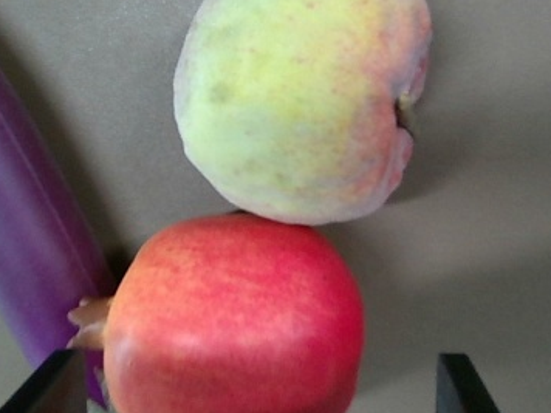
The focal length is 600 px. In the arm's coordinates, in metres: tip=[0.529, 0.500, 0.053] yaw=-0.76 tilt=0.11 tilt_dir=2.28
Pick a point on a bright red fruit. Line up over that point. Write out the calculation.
Bright red fruit: pixel (234, 331)
Going straight down, the gripper lands at: (266, 367)
Error right in the image ≈ -0.005 m
Error up in the image ≈ 0.016 m
Image right, in the arm's axes = (cos(yaw), sin(yaw)) = (cos(-0.76), sin(-0.76)) = (0.725, -0.689)
Image up, in the arm's axes = (-sin(yaw), cos(yaw)) = (0.689, 0.725)
Move = error right × image right + error up × image up = -0.005 × (0.725, -0.689) + 0.016 × (0.689, 0.725) = (0.007, 0.015) m
Goal = tip + move = (0.529, 0.500) + (0.007, 0.015) = (0.536, 0.515) m
Length of the move = √(0.007² + 0.015²) = 0.017 m
Lined up to begin with (within 0.02 m)? 0.017 < 0.02, so yes
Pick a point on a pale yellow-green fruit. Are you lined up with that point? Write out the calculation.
Pale yellow-green fruit: pixel (299, 76)
Going straight down, the gripper lands at: (266, 367)
Error right in the image ≈ 0.013 m
Error up in the image ≈ 0.079 m
Image right, in the arm's axes = (cos(yaw), sin(yaw)) = (cos(-0.76), sin(-0.76)) = (0.725, -0.689)
Image up, in the arm's axes = (-sin(yaw), cos(yaw)) = (0.689, 0.725)
Move = error right × image right + error up × image up = 0.013 × (0.725, -0.689) + 0.079 × (0.689, 0.725) = (0.064, 0.048) m
Goal = tip + move = (0.529, 0.500) + (0.064, 0.048) = (0.593, 0.548) m
Length of the move = √(0.064² + 0.048²) = 0.080 m
Lined up (within 0.02 m)? 0.080 ≥ 0.02, so no
